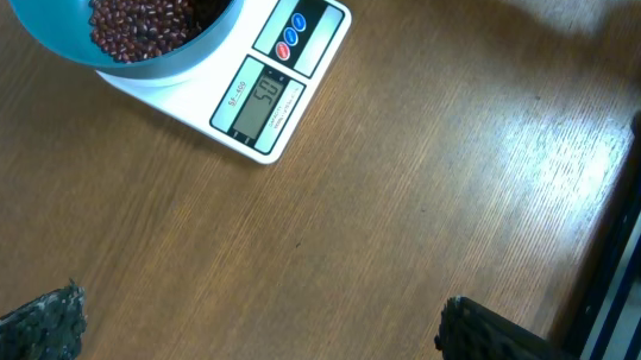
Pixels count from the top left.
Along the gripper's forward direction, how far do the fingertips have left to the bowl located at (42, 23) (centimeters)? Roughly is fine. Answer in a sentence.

The forward distance from the fingertips along the gripper's pointing direction to the bowl located at (42, 23) is 21 centimeters.

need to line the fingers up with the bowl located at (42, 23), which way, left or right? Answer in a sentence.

The side of the gripper that the bowl located at (42, 23) is on is the left.

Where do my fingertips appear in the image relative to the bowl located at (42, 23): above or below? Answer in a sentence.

In the image, the fingertips are below the bowl located at (42, 23).

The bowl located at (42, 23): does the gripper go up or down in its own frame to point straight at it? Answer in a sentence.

To aim directly at the bowl located at (42, 23), the end effector must shift, in its own frame, up.

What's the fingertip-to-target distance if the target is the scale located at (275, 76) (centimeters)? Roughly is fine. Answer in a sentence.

The gap between the jaw tips and the scale located at (275, 76) is about 25 centimeters.

